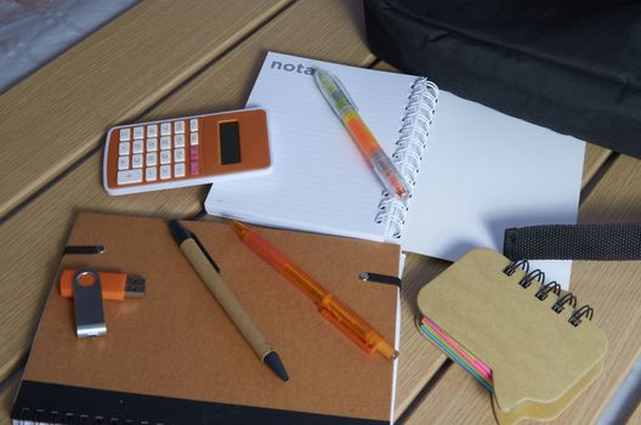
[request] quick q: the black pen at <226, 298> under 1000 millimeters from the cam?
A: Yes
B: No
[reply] A
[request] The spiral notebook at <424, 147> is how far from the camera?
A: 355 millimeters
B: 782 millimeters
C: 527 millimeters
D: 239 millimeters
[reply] B
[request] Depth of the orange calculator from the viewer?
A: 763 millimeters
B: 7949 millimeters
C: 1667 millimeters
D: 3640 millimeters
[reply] A
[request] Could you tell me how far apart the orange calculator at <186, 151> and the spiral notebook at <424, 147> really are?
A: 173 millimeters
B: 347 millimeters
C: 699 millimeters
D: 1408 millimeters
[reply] A
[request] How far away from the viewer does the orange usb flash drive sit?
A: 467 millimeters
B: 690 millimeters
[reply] B
